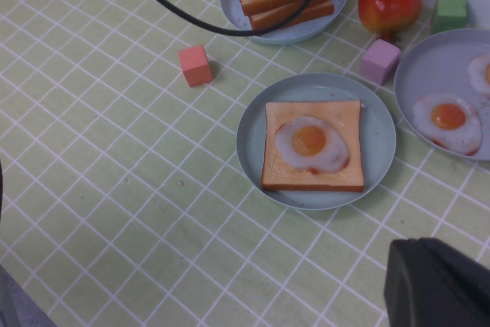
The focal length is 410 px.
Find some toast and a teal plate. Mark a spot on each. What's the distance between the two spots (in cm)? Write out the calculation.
Toast: at (339, 112), depth ≈ 50.3 cm
Teal plate: at (309, 86), depth ≈ 54.3 cm
Offset across the image ≈ 5.1 cm
Depth offset = 54.3 - 50.3 = 4.0 cm
Distance = √(offset across the image² + depth offset²) = √(5.1² + 4.0²) = 6.5 cm
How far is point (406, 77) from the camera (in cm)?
52.7
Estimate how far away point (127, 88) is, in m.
0.60
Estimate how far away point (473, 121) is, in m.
0.49
